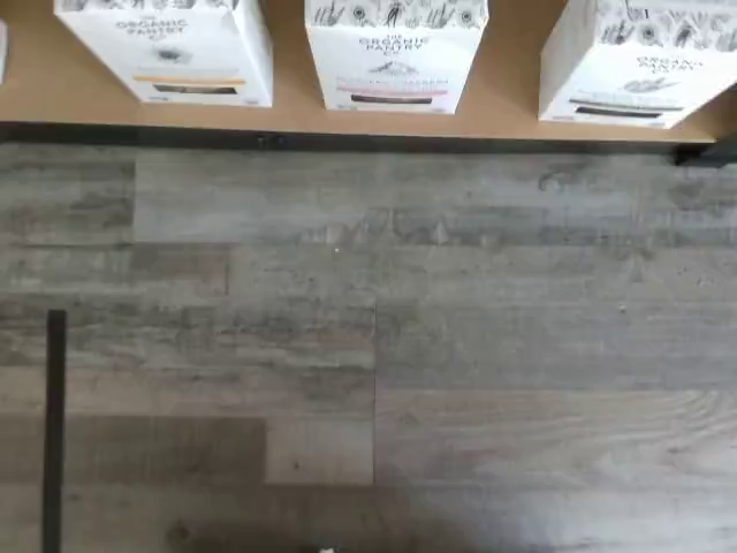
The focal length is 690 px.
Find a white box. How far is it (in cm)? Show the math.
Location: (175, 51)
Endpoints: (95, 53), (271, 53)
Size in pixels = 271 - 95 = 176 px
True size: about 14.3 cm
Depth = focal length * true size / size in pixels = 690 * 14.3 / 176 = 56.1 cm
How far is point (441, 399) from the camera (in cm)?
69.0
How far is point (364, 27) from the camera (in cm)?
46.5
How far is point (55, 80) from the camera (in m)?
0.643
